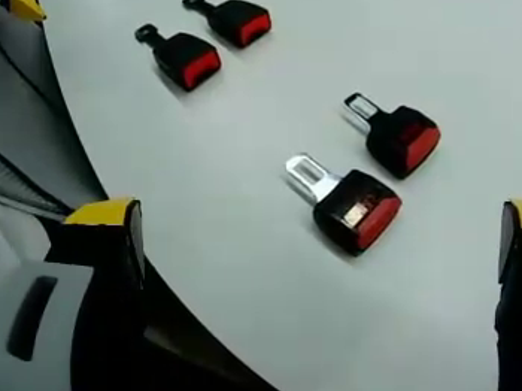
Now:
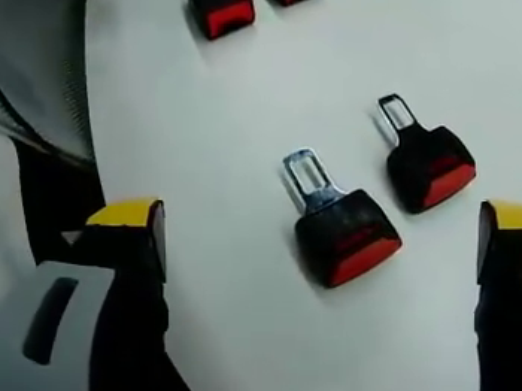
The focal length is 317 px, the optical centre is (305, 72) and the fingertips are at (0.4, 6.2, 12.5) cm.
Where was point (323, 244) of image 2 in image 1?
[341, 221]
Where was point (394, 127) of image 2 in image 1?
[363, 118]
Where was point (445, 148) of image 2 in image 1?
[408, 121]
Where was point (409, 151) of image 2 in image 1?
[380, 133]
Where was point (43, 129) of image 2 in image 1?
[70, 199]
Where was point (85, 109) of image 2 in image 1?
[96, 173]
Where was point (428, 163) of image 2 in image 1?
[399, 133]
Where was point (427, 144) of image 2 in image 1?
[393, 123]
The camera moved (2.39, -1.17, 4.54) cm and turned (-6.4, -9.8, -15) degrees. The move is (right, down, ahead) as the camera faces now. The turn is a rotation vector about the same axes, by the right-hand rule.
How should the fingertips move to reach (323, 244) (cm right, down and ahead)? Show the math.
Match in image 1: (341, 221)
Lens distortion: too large to triangulate
Depth: about 14.9 cm
Right of the camera: about 1.0 cm
Down from the camera: about 9.1 cm
Offset = (right, down, depth) - fingertips = (1.0, 9.1, 14.9) - (0.4, 6.2, 12.5) = (0.6, 2.9, 2.4) cm
Between the fingers? no
